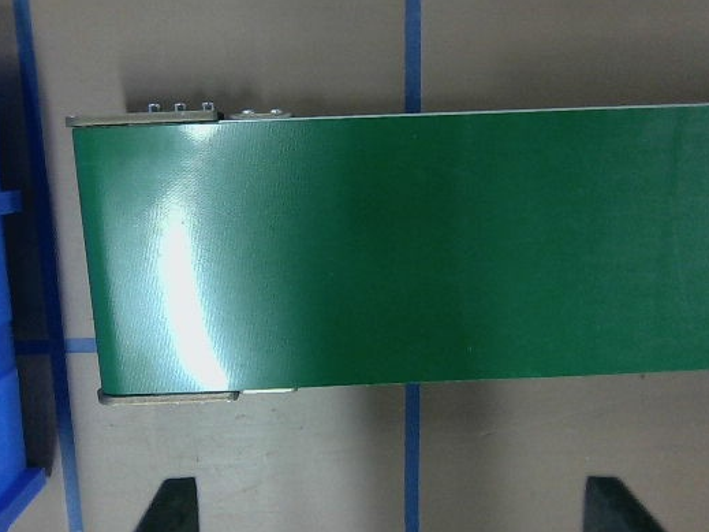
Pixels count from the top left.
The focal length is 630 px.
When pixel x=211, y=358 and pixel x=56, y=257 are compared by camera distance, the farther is pixel x=56, y=257.
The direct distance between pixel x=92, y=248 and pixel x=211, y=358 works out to 89 millimetres.
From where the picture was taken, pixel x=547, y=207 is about 349 millimetres away.
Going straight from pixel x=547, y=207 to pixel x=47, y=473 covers 377 millimetres.
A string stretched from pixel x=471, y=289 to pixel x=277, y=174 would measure 125 millimetres.
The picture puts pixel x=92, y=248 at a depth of 344 millimetres.
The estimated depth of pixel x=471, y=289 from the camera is 356 millimetres.
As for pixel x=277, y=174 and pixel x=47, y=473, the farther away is pixel x=47, y=473.
